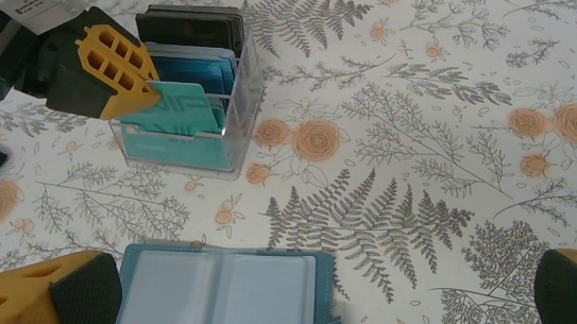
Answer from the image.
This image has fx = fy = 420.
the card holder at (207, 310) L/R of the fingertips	left
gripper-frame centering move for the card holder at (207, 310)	83 millimeters to the left, then 179 millimeters down
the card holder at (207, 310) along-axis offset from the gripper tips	134 millimeters
